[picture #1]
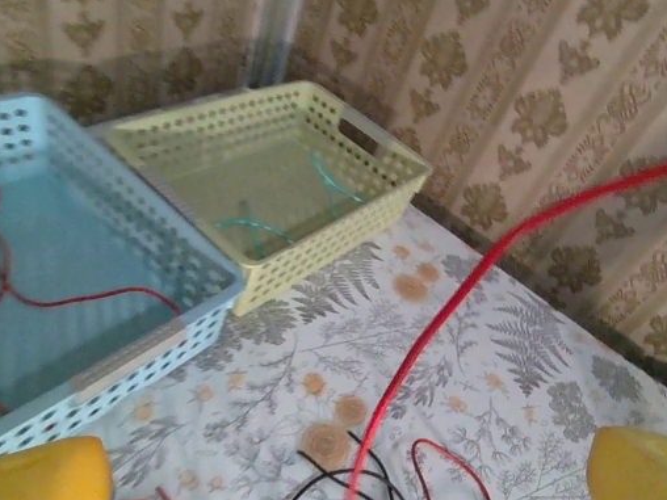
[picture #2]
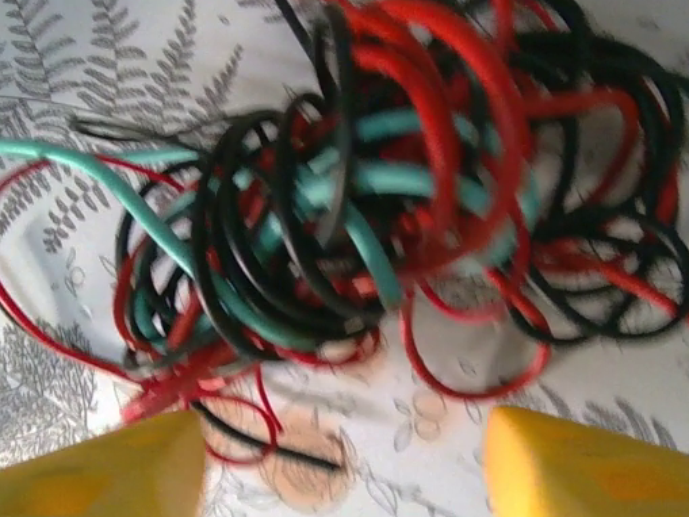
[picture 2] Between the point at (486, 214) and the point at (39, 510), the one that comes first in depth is the point at (39, 510).
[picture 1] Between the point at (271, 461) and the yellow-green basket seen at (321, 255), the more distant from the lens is the yellow-green basket seen at (321, 255).
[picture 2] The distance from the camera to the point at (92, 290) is 17.3cm.
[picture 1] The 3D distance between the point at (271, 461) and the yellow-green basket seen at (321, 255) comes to 20.4cm.
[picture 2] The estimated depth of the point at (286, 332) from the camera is 10.3cm.
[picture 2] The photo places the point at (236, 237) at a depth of 9.9cm.
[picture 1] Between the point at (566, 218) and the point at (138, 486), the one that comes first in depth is the point at (138, 486).
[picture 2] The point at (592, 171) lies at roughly 13.4cm from the camera.
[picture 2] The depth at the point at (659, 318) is 13.3cm.
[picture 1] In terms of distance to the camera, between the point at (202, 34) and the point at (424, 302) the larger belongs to the point at (202, 34).
